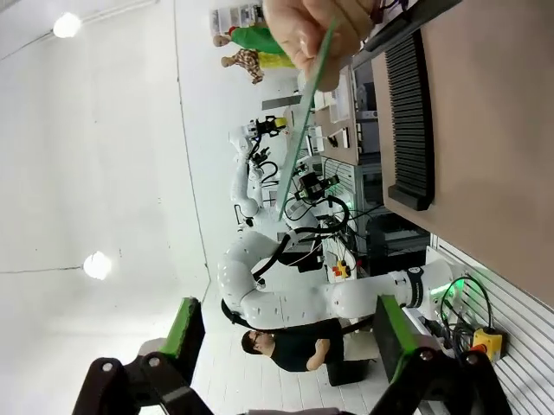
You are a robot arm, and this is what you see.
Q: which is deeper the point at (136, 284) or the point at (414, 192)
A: The point at (136, 284).
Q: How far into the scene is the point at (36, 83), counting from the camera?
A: About 3.88 m.
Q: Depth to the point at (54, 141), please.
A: About 4.26 m.
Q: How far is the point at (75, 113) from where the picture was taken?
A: About 4.18 m.
